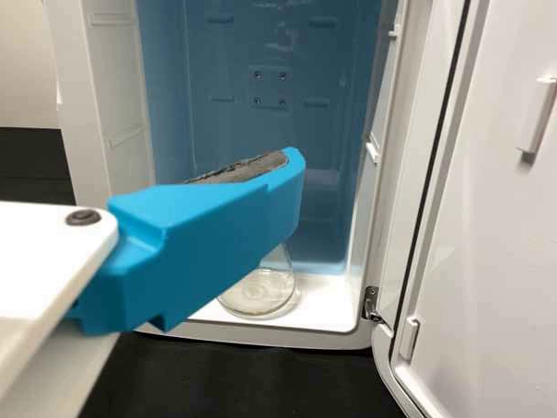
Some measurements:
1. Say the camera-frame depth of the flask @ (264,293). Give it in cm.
It's about 38.5 cm away.
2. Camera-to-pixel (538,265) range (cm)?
I'd say 19.6 cm.
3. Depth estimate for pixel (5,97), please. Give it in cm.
It's roughly 97.8 cm from the lens.
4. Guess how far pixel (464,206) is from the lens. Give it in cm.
23.6 cm, roughly.
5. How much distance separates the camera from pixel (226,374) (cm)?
Roughly 35.0 cm from the viewpoint.
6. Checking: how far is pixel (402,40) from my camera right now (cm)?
The camera is 25.2 cm from pixel (402,40).
